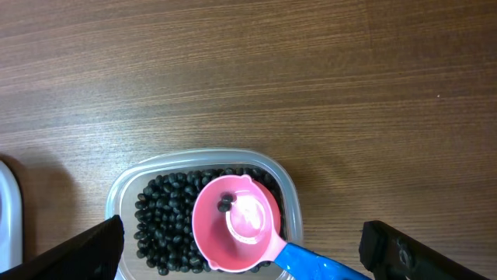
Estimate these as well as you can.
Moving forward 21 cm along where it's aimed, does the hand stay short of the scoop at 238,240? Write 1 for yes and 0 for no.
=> 0
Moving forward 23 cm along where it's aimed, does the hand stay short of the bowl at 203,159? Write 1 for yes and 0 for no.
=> 0
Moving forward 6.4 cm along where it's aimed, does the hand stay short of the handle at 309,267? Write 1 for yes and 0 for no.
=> 0
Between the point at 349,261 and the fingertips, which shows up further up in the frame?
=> The fingertips are further up in the frame.
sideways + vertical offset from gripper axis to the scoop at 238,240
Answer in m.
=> To center the scoop at 238,240 on the tool axis, the gripper moves 0.01 m left and 0.10 m down.
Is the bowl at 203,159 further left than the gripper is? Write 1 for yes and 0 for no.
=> 1
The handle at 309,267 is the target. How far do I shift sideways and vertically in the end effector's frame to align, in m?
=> Move the gripper 0.04 m right and 0.08 m down.
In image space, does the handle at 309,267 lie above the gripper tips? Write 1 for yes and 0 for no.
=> 0.
